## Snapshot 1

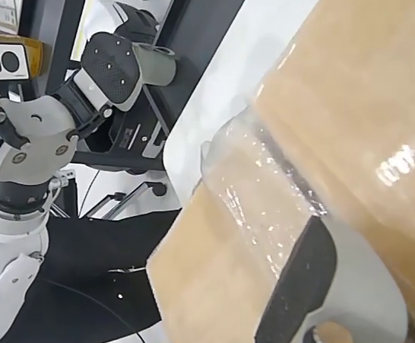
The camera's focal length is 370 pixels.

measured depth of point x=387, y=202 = 11.8 centimetres
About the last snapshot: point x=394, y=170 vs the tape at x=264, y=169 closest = point x=394, y=170
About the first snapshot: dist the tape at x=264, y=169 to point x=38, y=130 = 17.7 centimetres
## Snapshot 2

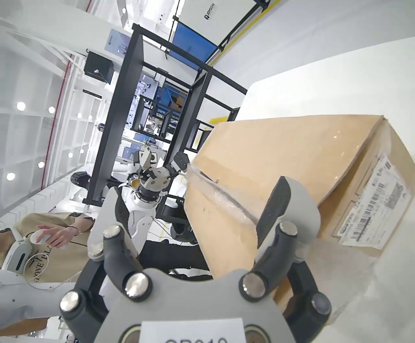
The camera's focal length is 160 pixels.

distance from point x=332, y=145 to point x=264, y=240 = 10.9 centimetres
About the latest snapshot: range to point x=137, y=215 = 43.8 centimetres
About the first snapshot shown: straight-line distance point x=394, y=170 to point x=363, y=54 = 3.7 centimetres
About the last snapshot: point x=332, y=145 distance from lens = 12.7 centimetres
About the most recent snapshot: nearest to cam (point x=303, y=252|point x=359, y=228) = point x=303, y=252
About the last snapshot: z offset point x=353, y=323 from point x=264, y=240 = 9.9 centimetres
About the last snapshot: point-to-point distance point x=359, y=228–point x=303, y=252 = 11.5 centimetres
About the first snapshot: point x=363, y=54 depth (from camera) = 12.4 centimetres
